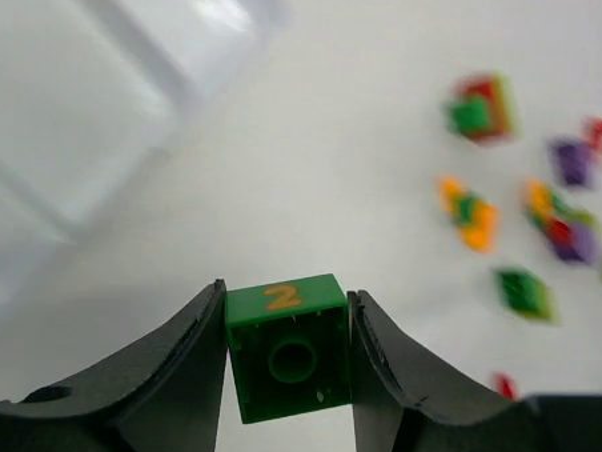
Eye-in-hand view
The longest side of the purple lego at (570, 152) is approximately 5.8 cm.
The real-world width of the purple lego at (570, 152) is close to 3.8 cm.
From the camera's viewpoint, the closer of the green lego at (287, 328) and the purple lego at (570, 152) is the green lego.
